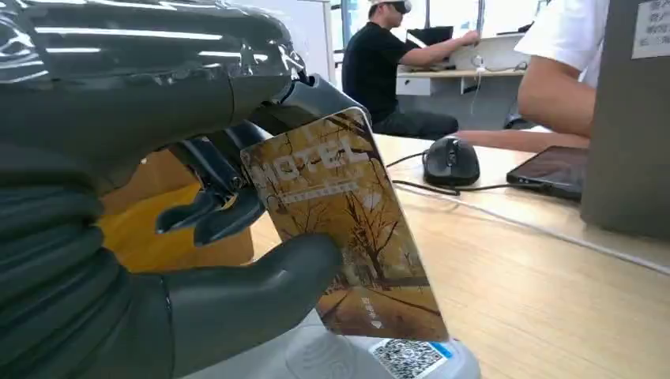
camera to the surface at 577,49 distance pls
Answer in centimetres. 55.6 cm
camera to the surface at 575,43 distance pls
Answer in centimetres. 55.4 cm
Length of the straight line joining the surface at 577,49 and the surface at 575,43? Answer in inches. 0.4 in
